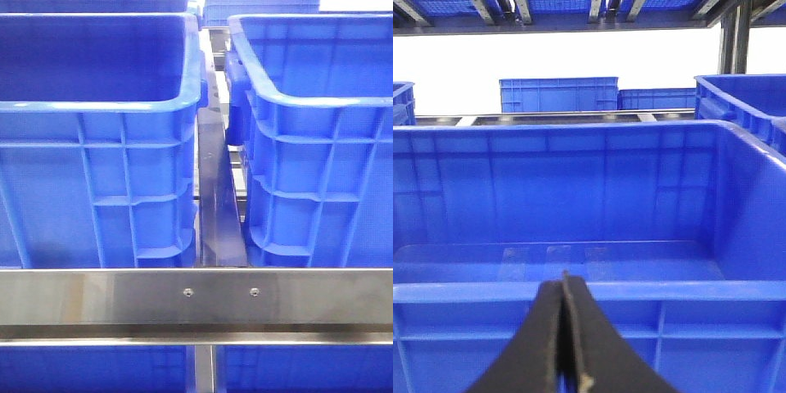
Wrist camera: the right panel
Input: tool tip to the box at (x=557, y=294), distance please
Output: 1.8 cm
